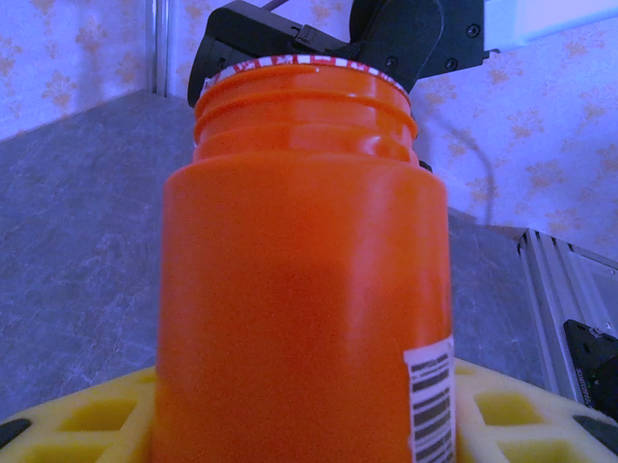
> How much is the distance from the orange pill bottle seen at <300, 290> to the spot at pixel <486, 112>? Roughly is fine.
64 centimeters
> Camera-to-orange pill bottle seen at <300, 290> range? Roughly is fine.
5 centimeters
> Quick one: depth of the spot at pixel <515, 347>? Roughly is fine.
43 centimeters
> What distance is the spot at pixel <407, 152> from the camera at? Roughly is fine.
6 centimeters
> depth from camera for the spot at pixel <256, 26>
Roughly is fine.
21 centimeters
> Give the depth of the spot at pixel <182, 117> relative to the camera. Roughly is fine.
65 centimeters
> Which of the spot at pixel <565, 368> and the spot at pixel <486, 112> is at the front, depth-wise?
the spot at pixel <565, 368>
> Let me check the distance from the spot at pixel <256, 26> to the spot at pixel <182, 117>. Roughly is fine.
48 centimeters
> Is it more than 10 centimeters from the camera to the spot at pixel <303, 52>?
yes
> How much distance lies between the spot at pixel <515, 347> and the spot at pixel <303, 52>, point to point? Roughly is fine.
40 centimeters
